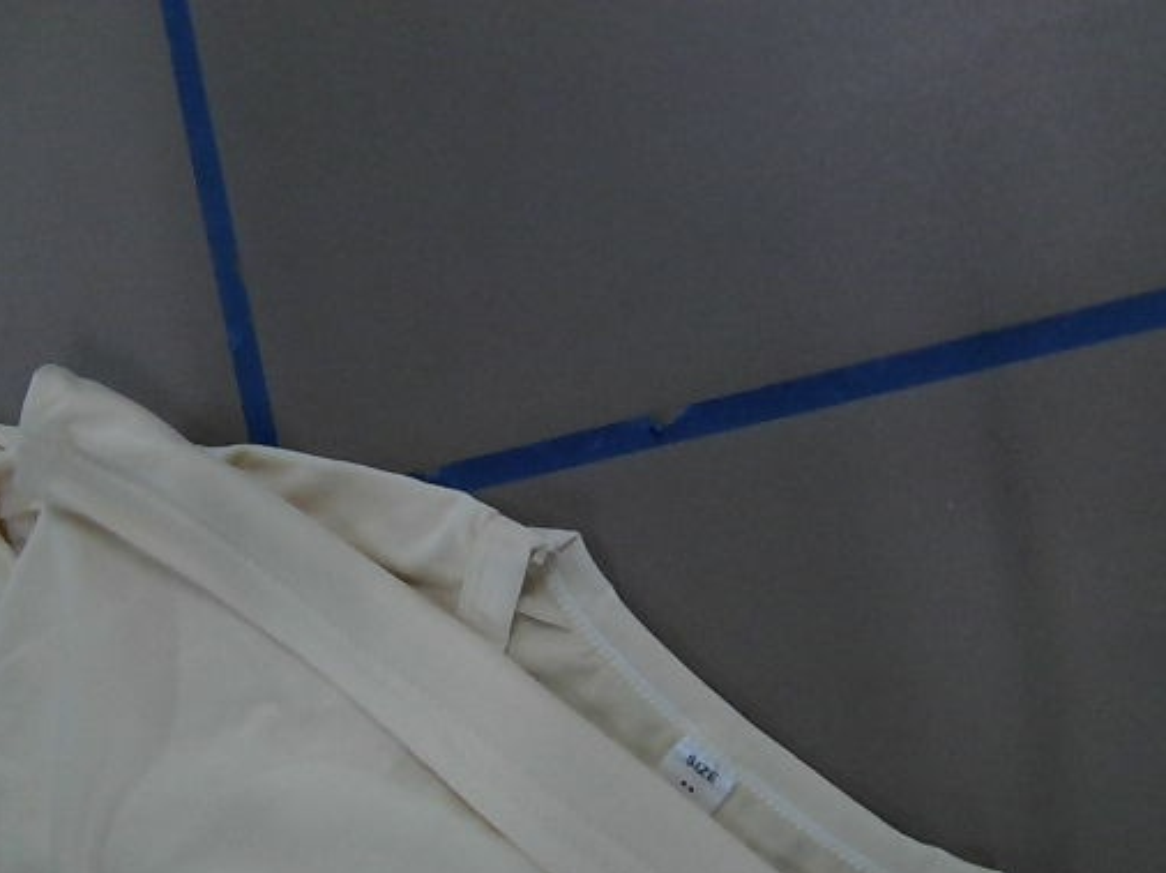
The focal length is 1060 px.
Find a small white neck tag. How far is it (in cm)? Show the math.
Location: (692, 765)
Opposite edges: (669, 751), (727, 796)
Size in the image = sqrt((727 - 669)^2 + (796 - 751)^2) = 73 px
True size: about 2.1 cm
Distance = focal length * true size / size in the image = 1060 * 2.1 / 73 = 30.5 cm
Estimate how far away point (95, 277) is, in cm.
36.1
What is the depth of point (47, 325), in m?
0.366
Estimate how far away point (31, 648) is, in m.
0.364
